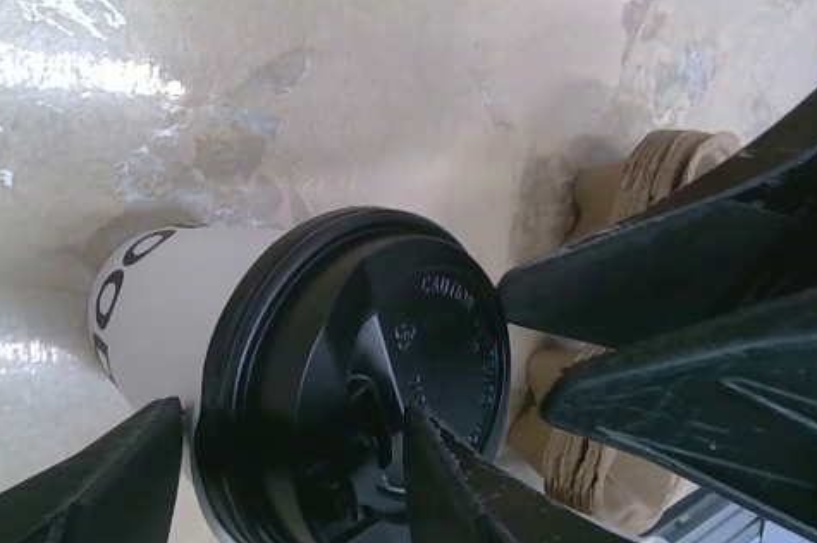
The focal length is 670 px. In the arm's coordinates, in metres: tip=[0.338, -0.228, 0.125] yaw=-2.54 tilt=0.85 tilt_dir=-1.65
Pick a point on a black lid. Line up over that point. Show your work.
Black lid: pixel (368, 315)
Going straight down, the gripper lands at: (290, 415)
Offset right in the image ~ 0.012 m
Offset up in the image ~ 0.023 m
Image right, in the arm's axes = (cos(yaw), sin(yaw)) = (cos(-2.54), sin(-2.54)) = (-0.824, -0.566)
Image up, in the arm's axes = (-sin(yaw), cos(yaw)) = (0.566, -0.824)
Move = offset right * image right + offset up * image up = 0.012 * (-0.824, -0.566) + 0.023 * (0.566, -0.824) = (0.003, -0.026) m
Goal = tip + move = (0.338, -0.228) + (0.003, -0.026) = (0.341, -0.254) m
Length of the move = sqrt(0.003**2 + (-0.026)**2) = 0.026 m
Lined up to begin with (within 0.02 m)? 0.026 >= 0.02, so no
